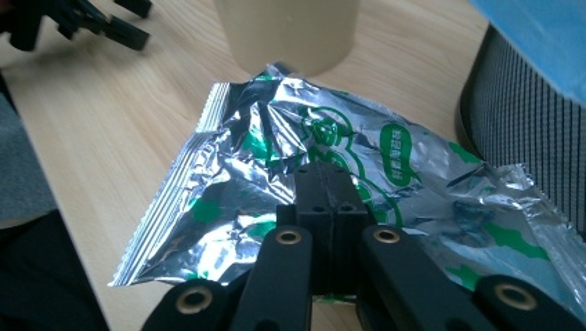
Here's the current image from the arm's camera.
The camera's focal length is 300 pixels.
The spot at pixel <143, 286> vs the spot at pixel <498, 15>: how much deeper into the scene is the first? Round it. 3 inches.
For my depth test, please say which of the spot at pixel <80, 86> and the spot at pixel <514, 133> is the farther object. The spot at pixel <80, 86>.
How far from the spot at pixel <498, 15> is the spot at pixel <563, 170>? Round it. 4 inches.
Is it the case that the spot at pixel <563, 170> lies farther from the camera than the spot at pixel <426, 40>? Nope.
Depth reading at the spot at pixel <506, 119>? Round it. 7 inches.
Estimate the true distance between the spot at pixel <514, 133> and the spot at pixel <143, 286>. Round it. 10 inches.
